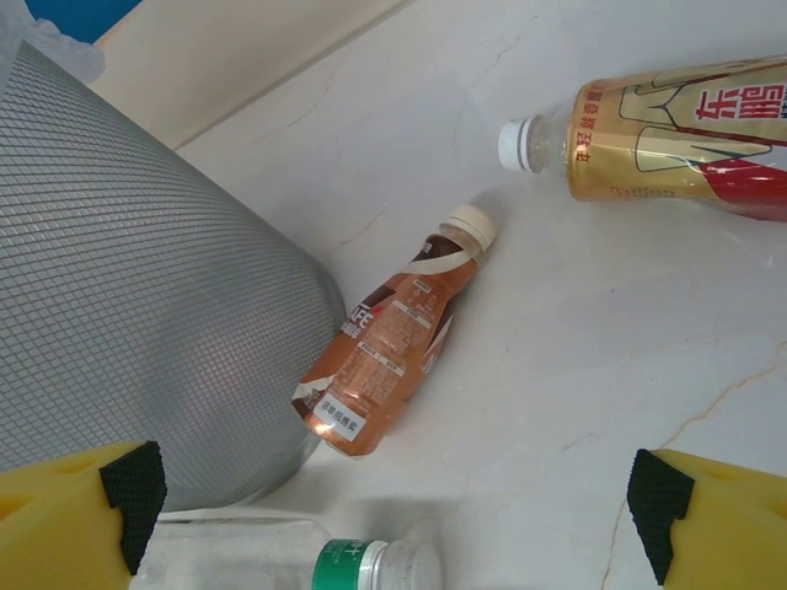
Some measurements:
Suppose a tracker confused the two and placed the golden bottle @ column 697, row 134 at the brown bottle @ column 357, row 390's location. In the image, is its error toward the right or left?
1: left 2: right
1
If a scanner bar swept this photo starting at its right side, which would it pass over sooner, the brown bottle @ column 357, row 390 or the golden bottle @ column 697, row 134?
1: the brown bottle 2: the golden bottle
2
